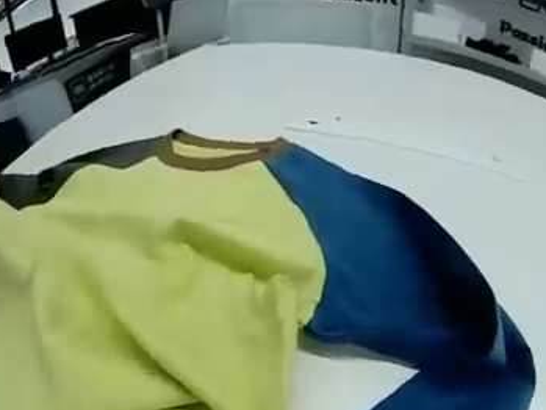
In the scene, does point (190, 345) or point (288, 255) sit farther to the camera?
point (288, 255)

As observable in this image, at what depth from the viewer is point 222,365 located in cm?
11.9

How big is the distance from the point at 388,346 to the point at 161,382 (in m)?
0.098

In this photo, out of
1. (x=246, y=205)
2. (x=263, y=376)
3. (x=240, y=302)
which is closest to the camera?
(x=263, y=376)

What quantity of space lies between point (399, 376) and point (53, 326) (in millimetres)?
164

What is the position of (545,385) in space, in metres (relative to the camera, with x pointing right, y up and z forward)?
(0.141, -0.080, 0.106)

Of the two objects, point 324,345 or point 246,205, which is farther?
point 246,205

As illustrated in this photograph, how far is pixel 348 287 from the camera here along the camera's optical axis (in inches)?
5.87

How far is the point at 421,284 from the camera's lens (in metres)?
0.146

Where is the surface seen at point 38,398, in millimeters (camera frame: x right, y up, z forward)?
(-108, -79, 101)

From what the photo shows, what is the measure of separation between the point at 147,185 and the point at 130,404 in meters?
0.145

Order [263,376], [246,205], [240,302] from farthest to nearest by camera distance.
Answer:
[246,205]
[240,302]
[263,376]

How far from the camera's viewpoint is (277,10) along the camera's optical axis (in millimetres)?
1950

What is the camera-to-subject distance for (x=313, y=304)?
14.0cm

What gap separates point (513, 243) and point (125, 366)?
10.56 inches

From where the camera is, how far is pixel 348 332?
130 mm

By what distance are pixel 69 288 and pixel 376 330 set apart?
0.154 metres

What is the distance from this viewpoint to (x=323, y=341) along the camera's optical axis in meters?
0.131

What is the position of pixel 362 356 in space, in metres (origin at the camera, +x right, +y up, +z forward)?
(0.039, -0.063, 0.127)

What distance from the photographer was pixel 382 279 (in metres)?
0.152

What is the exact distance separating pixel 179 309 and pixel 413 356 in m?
0.108

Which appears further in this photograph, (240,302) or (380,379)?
(240,302)

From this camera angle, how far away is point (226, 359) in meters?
0.122
